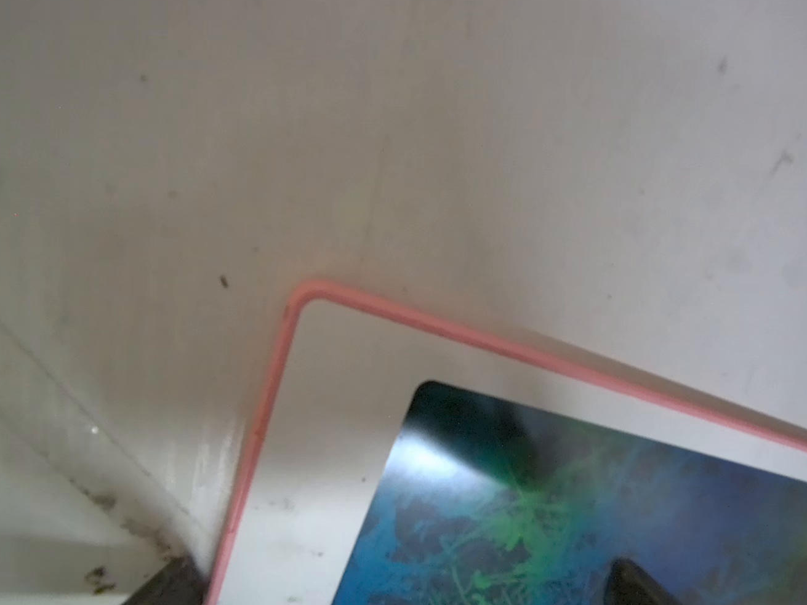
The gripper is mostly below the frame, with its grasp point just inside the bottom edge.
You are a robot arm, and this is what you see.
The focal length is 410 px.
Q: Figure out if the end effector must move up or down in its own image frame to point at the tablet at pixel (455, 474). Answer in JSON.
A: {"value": "up"}
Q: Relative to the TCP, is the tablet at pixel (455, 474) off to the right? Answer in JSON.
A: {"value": true}
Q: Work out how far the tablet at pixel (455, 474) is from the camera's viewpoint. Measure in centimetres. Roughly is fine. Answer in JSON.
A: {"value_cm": 10}
